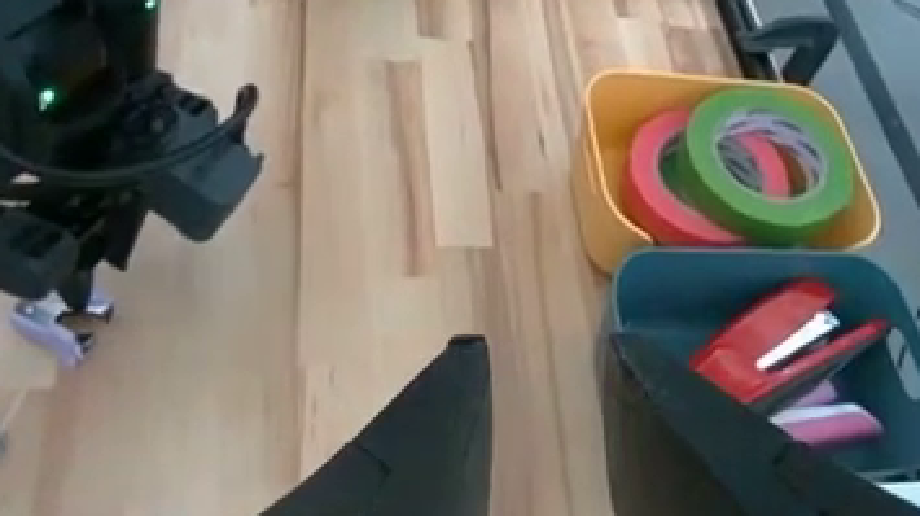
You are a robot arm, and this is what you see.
To grab the blue bin seen at 685,289, should the gripper move toward the left or right side of the image?
[1] left
[2] right
[2]
If y coordinates were measured upward from the bottom edge of the photo, which of the green tape roll seen at 778,221 or the red stapler seen at 783,348 would have the larger y?
[1] the red stapler
[2] the green tape roll
[2]
With y measured upward from the image's bottom edge, is the y of the green tape roll seen at 778,221 greater than the y of the red stapler seen at 783,348?
[1] no
[2] yes
[2]
